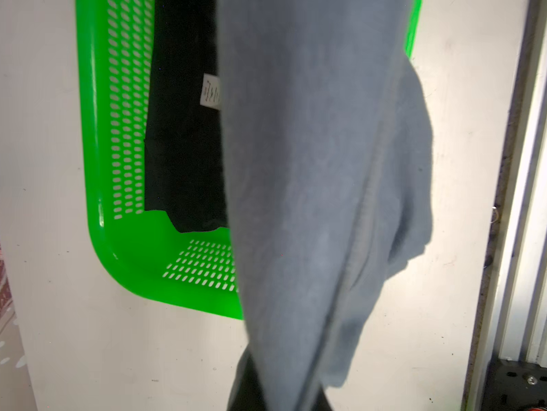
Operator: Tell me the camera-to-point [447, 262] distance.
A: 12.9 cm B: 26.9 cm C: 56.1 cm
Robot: B: 26.9 cm
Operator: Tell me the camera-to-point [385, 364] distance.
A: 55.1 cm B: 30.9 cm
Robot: B: 30.9 cm
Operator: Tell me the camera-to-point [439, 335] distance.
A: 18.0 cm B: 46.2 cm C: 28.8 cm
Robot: C: 28.8 cm
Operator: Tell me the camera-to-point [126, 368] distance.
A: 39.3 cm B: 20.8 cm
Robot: A: 39.3 cm
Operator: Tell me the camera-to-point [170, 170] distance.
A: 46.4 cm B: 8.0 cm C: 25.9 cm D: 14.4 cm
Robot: C: 25.9 cm
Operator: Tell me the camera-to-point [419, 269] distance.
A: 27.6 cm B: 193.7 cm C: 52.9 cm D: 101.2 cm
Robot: A: 27.6 cm
